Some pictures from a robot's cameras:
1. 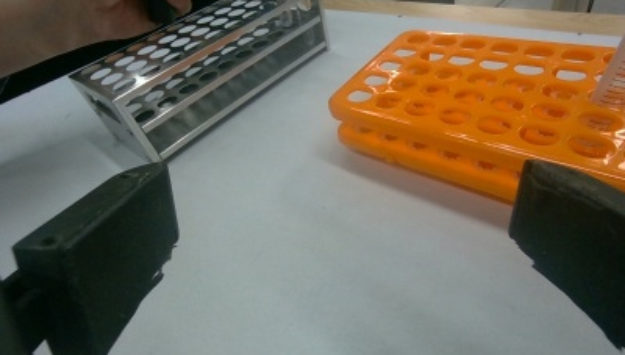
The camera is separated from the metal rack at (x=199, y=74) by 31.5 cm.
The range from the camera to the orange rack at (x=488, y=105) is 19.9 cm.
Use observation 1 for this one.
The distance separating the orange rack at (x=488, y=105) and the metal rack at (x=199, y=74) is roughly 24.5 cm.
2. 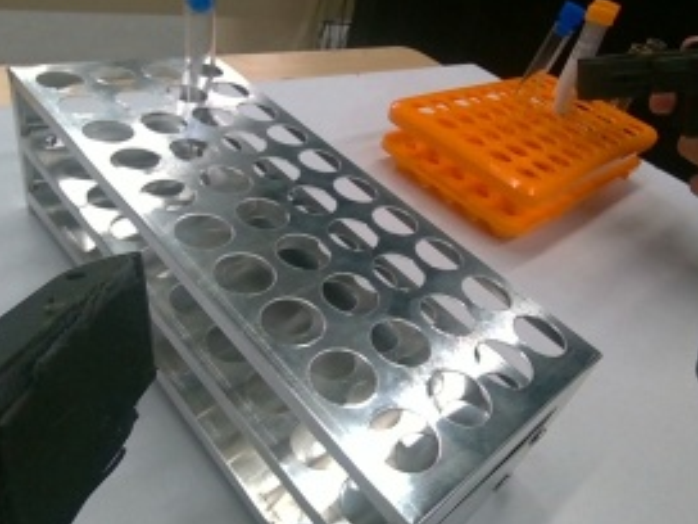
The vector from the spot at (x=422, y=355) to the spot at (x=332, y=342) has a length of 2.7 cm.
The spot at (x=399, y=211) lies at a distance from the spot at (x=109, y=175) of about 10.9 cm.
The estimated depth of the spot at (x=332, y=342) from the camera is 15.7 cm.
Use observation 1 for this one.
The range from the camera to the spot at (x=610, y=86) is 17.5 cm.
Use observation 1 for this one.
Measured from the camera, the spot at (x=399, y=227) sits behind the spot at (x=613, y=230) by 14.8 cm.
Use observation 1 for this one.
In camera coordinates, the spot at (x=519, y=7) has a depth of 190.4 cm.
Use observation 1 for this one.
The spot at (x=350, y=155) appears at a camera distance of 26.7 cm.
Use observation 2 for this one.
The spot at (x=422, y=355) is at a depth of 16.3 cm.
